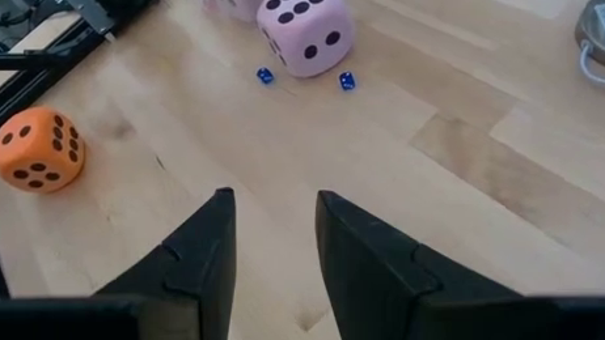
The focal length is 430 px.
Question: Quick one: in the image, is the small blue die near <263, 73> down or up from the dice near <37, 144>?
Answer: up

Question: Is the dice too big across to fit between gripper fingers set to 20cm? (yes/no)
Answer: No

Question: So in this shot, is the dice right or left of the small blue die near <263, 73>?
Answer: left

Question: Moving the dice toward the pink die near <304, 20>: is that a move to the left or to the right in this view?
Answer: right

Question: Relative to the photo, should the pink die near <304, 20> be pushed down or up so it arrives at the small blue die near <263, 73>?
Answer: down

